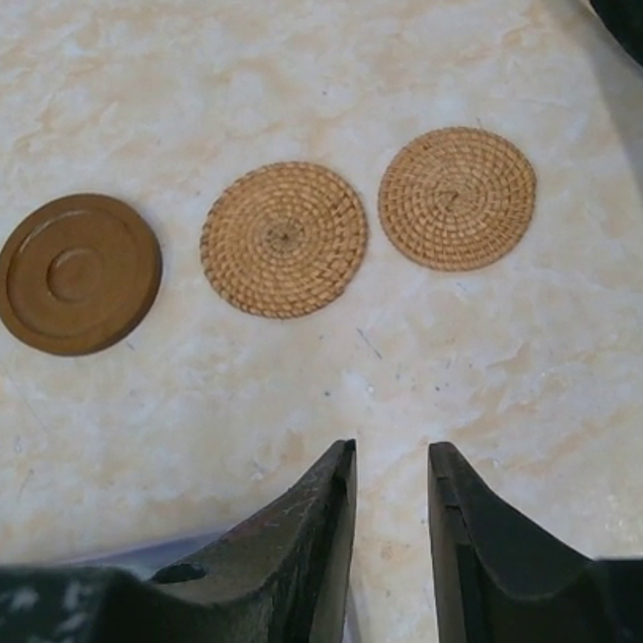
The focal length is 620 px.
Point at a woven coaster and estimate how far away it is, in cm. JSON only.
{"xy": [458, 190], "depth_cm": 38.9}
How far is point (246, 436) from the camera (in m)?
0.368
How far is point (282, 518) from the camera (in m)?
0.096
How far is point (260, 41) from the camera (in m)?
0.436
